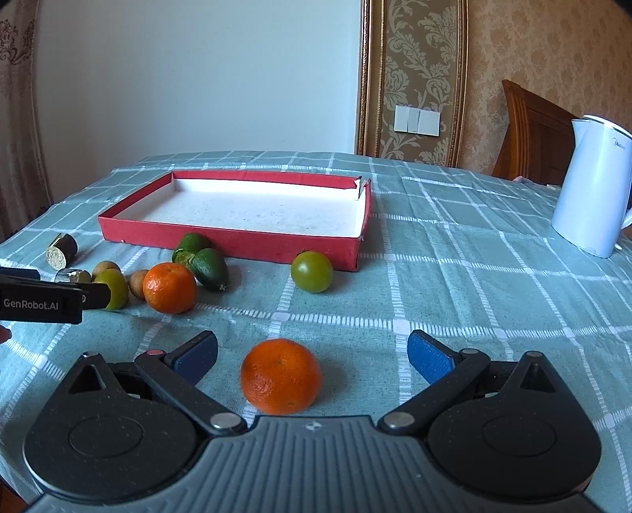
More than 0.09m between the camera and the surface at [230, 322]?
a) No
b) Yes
b
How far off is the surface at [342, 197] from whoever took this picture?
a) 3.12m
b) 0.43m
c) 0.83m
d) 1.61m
b
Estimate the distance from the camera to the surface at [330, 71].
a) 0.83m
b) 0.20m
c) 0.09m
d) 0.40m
a
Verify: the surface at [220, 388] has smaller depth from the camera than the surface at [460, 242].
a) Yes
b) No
a
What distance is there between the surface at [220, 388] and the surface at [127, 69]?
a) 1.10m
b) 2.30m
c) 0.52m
a
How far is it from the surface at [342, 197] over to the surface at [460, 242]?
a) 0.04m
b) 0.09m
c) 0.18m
c
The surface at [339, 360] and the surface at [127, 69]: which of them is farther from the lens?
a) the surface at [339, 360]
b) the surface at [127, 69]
b
